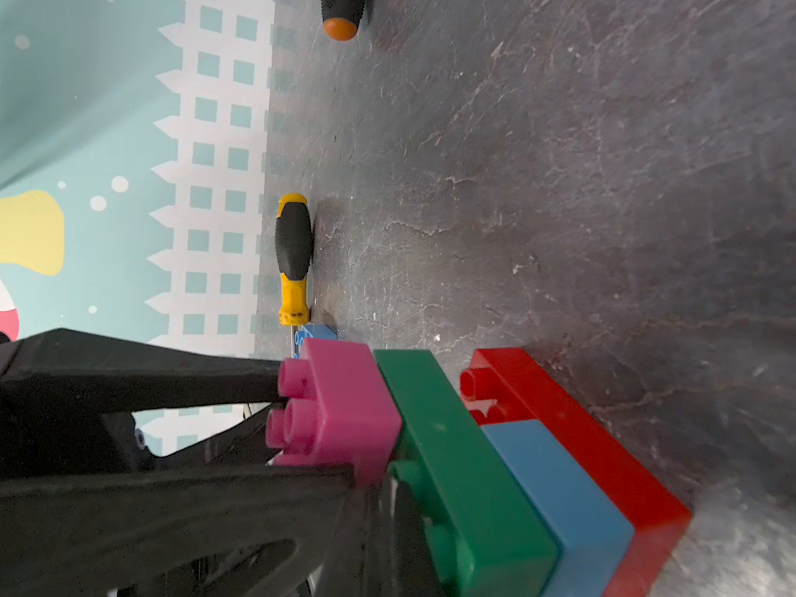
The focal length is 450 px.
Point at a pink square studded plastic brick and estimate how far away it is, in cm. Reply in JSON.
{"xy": [339, 421], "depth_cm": 10.3}
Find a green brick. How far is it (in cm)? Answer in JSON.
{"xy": [492, 544], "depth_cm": 8.1}
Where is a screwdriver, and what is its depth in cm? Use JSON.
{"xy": [295, 236], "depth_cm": 38.6}
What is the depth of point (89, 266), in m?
0.632
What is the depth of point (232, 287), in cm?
71.2
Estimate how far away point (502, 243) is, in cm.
16.5
